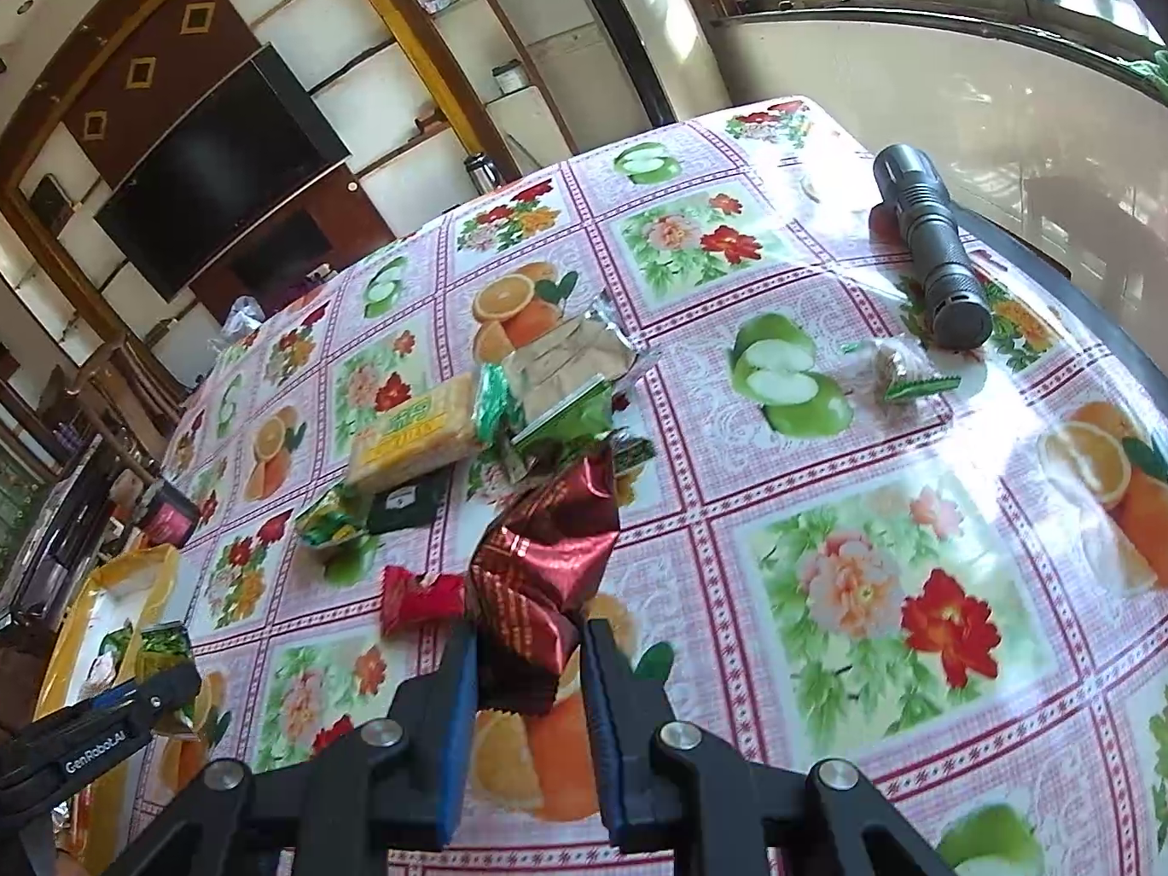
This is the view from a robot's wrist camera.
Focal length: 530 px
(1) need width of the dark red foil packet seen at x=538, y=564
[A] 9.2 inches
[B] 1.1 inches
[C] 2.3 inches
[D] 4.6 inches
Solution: [B]
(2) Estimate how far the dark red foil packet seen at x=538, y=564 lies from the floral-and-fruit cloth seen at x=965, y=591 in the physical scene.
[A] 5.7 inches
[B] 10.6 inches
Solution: [A]
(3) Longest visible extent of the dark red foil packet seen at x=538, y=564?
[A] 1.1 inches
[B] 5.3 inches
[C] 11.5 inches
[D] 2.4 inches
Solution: [D]
